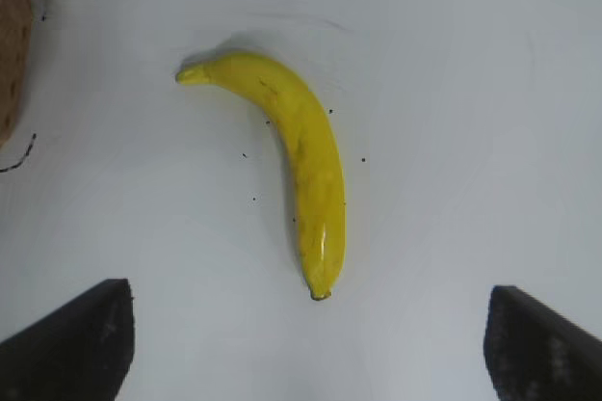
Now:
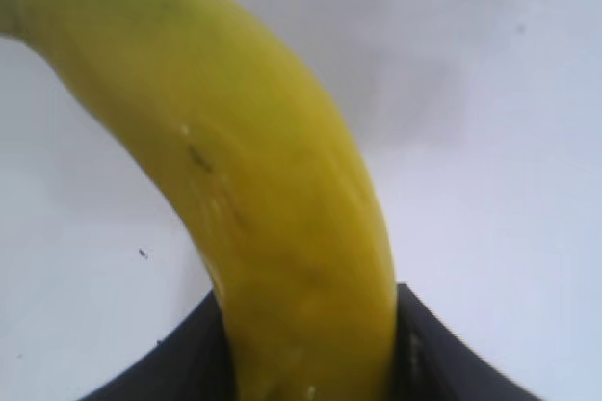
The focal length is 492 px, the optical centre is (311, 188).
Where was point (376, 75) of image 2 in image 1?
[332, 65]
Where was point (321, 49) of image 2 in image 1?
[308, 58]
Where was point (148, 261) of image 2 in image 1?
[247, 158]
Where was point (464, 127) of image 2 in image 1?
[373, 80]
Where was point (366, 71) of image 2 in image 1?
[327, 64]
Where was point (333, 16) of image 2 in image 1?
[310, 45]
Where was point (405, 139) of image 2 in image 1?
[350, 89]
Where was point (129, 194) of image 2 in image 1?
[237, 128]
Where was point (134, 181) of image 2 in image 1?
[238, 123]
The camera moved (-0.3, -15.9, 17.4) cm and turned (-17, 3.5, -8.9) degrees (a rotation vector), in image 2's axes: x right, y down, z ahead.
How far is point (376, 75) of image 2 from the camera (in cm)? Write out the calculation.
In image 1: (332, 65)
Lens distortion: small
With the camera's turn undone = (332, 65) rotated by (17, -3.5, 8.9) degrees = (336, -104)
Shift in y = -104 − 75 = -179 px
Pixels from centre = -104 − 188 = -292 px
Depth = (focal length × move down − pixels from centre × move ahead) ÷ shift = (492 × (-15.9) − (-292) × 17.4) ÷ (-179) = (-7822.8 − (-5080.8)) ÷ (-179) = -2742 ÷ (-179) = 15.3 cm
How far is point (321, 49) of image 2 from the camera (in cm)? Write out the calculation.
In image 1: (308, 58)
Lens distortion: small
With the camera's turn undone = (308, 58) rotated by (17, -3.5, 8.9) degrees = (311, -118)
Shift in y = -118 − 49 = -167 px
Pixels from centre = -118 − 188 = -306 px
Depth = (focal length × move down − pixels from centre × move ahead) ÷ shift = (492 × (-15.9) − (-306) × 17.4) ÷ (-167) = (-7822.8 − (-5324.4)) ÷ (-167) = -2498.4 ÷ (-167) = 15.0 cm
